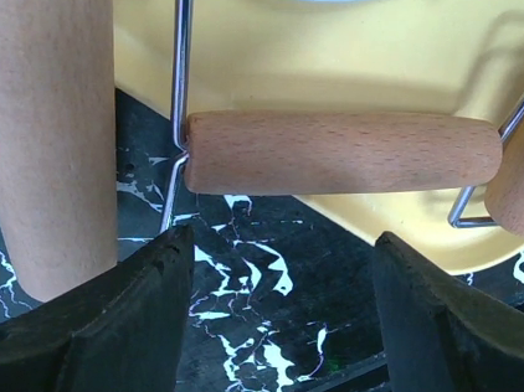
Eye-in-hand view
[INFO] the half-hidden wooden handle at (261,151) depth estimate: 136mm.
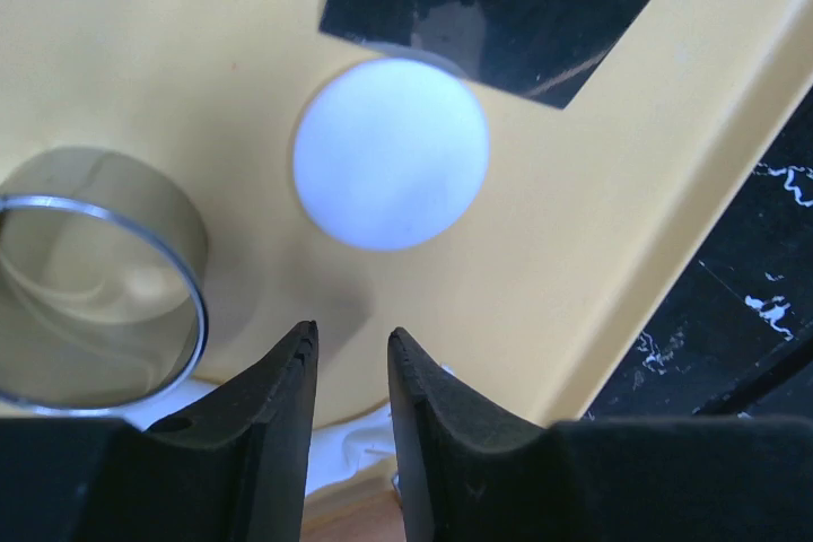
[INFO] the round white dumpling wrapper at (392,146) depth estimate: 128mm.
